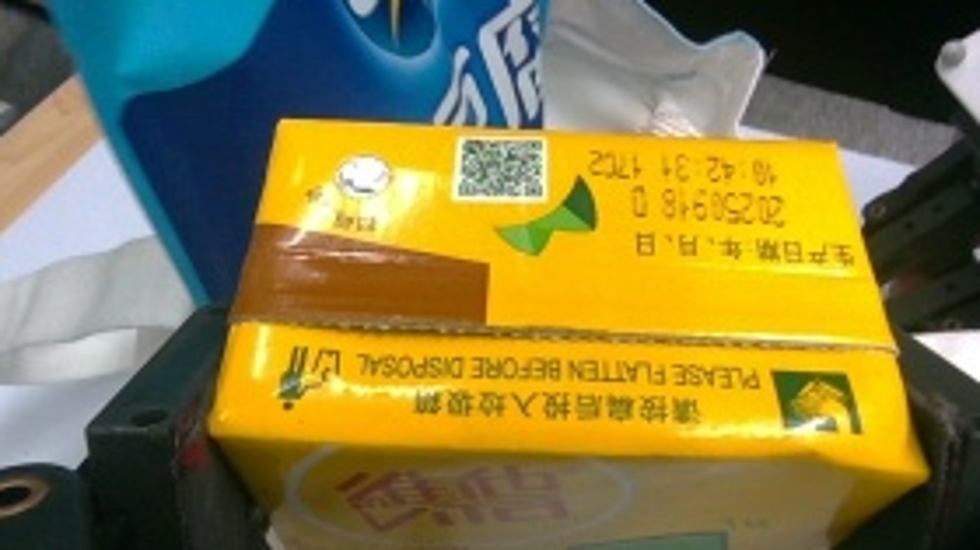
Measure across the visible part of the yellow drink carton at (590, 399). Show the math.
True span ≈ 6.7 cm
Edge pixels: (219, 383), (908, 413)
Apparent span = √((908 - 219)² + (413 - 383)²) = 690 px
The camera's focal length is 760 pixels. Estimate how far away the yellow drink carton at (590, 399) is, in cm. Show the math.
Depth = focal length · true span / apparent span = 760 · 6.7 / 690 = 7.4 cm
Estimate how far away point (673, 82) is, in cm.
32.9
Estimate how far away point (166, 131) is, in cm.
11.6
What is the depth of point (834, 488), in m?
0.075
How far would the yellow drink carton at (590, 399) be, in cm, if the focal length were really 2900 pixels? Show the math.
Depth = focal length · true span / apparent span = 2900 · 6.7 / 690 = 28.2 cm
